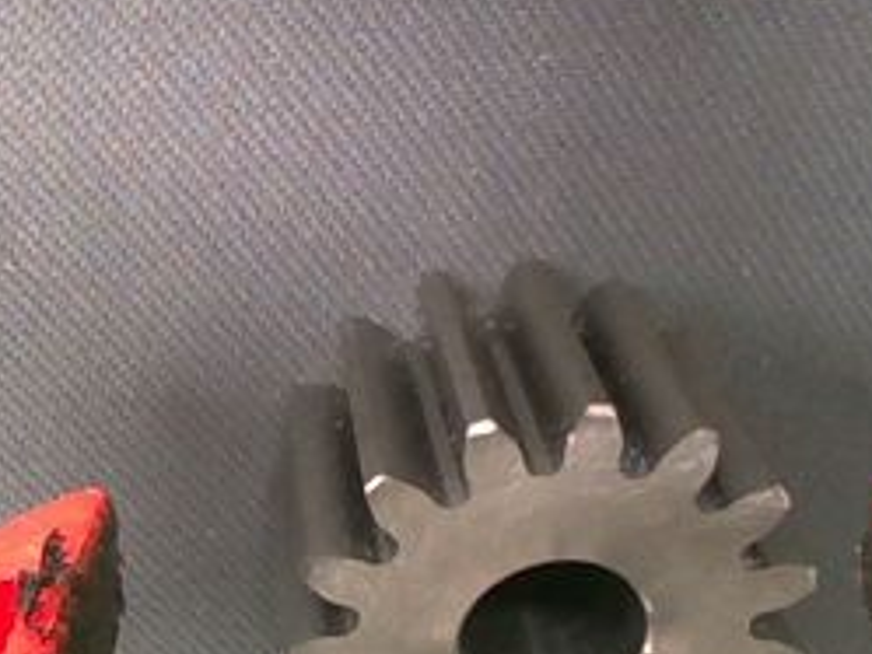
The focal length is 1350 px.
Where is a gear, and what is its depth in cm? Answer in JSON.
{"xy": [541, 491], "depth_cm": 10.2}
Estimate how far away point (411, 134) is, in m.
0.118
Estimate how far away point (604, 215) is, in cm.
12.3
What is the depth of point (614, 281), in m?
0.125
